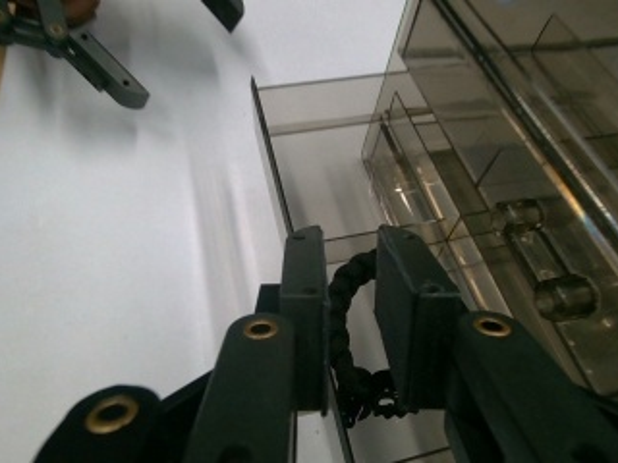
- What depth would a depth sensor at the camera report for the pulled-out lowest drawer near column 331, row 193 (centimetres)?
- 22.5 cm
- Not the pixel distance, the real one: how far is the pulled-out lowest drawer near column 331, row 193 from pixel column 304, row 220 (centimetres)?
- 2.4 cm
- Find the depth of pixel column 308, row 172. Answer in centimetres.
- 23.1 cm
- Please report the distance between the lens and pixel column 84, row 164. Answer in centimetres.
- 21.8 cm
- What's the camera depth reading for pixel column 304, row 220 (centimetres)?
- 21.3 cm
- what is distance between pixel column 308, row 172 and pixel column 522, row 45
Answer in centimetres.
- 11.8 cm
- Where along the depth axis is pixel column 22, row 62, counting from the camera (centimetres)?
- 25.6 cm
